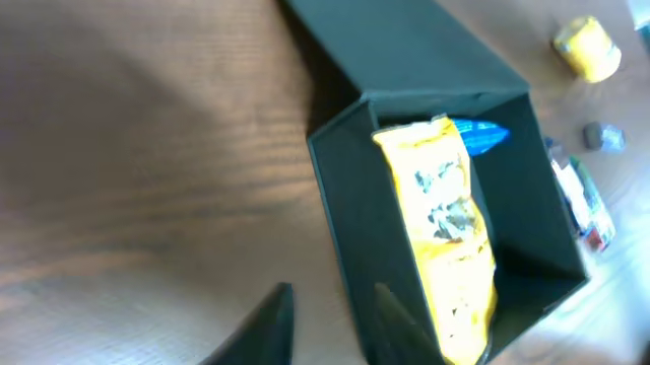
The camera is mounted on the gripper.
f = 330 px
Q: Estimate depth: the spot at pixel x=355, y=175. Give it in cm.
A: 23.0
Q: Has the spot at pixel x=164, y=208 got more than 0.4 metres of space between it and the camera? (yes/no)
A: No
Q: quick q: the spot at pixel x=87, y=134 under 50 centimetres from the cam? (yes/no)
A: Yes
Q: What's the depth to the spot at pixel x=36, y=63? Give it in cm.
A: 18.9
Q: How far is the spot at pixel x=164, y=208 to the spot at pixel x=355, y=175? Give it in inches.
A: 5.0
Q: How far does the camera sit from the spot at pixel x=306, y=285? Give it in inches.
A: 9.6
